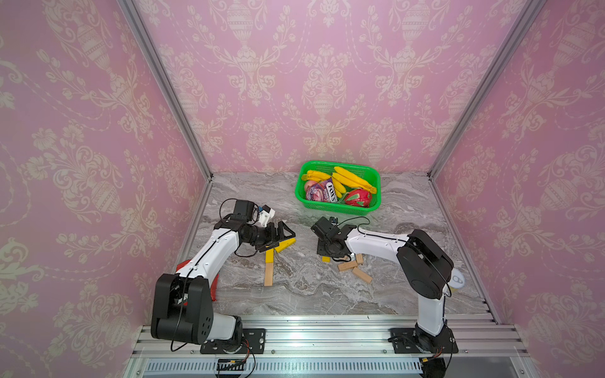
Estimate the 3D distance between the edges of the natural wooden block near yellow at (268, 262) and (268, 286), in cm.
8.6
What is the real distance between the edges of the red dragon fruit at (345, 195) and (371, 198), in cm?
11.4
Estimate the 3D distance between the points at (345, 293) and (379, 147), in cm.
68.4
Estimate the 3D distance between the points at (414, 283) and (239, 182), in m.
0.933
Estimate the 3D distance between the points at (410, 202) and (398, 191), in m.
0.076
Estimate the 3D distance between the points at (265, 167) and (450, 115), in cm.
88.8
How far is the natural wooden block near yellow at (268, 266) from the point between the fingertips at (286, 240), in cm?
15.5
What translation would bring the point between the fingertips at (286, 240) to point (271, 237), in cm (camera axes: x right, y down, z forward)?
-4.1, -2.6, -9.7
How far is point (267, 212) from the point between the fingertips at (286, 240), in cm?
12.3
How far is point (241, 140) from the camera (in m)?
1.109
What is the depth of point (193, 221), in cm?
111.4
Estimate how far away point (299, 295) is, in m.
0.849
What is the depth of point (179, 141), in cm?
100.9
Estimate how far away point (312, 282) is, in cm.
87.9
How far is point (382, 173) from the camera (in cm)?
124.1
